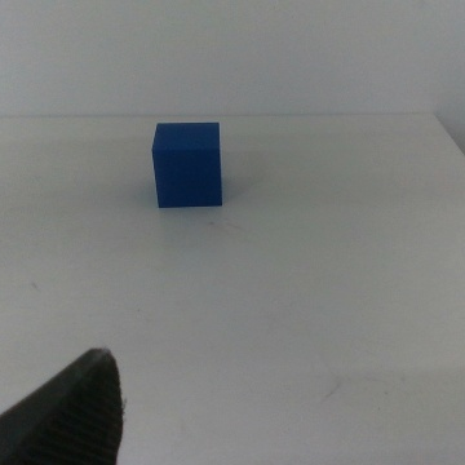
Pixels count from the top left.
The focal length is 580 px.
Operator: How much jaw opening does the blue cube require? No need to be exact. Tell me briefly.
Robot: To fit around the blue cube, the fingers should spread 2 in.
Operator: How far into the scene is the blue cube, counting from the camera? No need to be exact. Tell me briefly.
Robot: In this image, the depth of the blue cube is roughly 18 in.
